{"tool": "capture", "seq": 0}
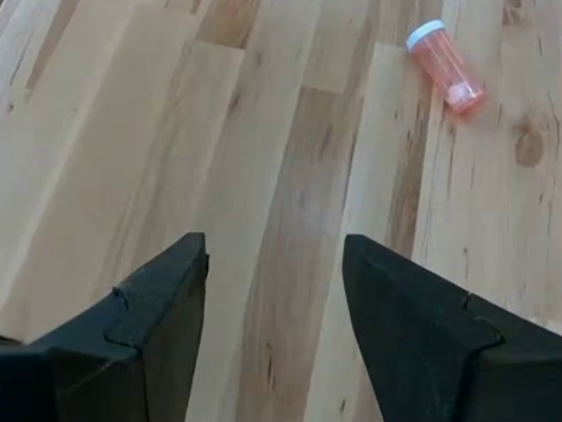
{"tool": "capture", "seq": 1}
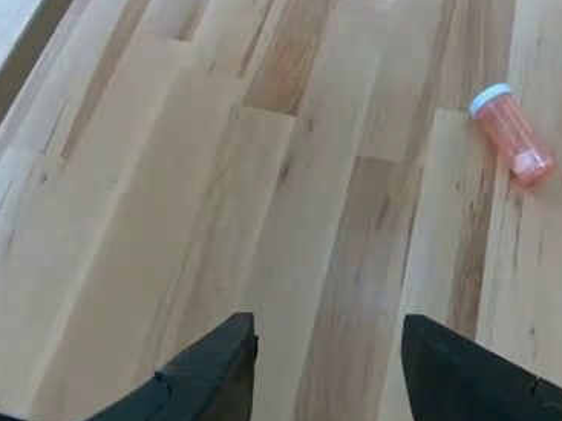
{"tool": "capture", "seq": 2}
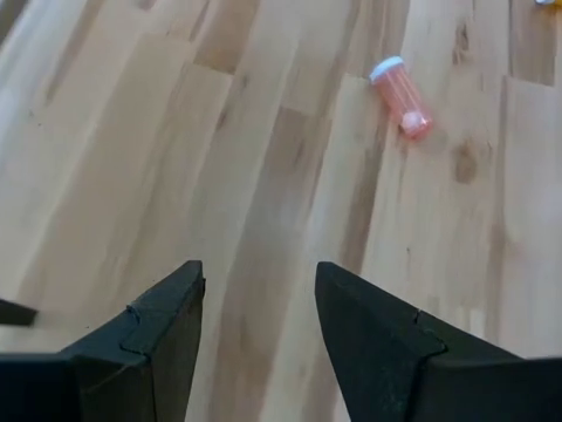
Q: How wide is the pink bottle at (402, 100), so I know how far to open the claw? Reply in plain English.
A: Close to 2.5 centimetres.
